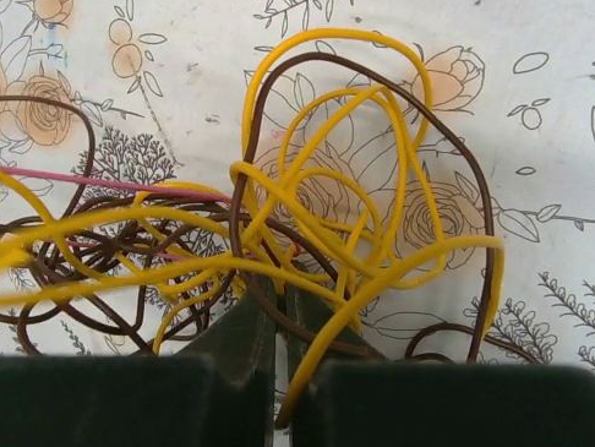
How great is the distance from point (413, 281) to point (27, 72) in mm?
160

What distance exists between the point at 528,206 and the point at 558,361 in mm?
43

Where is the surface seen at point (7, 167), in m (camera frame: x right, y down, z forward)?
(-0.117, -0.023, 0.190)

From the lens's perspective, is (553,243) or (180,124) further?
(180,124)

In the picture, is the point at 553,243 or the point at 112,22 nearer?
the point at 553,243

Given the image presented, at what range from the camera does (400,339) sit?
0.145 m

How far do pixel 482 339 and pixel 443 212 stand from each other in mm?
37

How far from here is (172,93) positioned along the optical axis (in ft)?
0.520

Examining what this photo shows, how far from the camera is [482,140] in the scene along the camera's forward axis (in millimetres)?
128

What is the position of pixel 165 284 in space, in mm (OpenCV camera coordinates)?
(-45, 21, 165)

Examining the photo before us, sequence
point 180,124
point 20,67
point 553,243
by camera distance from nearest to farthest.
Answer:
point 553,243 → point 180,124 → point 20,67

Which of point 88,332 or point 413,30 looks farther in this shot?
point 88,332

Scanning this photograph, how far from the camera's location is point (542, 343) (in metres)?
0.131

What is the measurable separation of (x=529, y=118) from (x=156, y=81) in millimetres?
115

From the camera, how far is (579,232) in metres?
0.124

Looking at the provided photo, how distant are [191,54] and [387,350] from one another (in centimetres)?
11.2

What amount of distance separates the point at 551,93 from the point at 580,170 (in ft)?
0.068

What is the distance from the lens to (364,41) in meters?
0.134

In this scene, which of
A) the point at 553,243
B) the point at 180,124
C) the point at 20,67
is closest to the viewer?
the point at 553,243

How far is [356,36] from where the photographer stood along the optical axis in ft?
0.438

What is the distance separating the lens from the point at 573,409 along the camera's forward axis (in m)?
0.032

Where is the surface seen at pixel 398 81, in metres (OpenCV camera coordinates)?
(0.028, -0.039, 0.133)

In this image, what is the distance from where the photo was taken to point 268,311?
0.102m
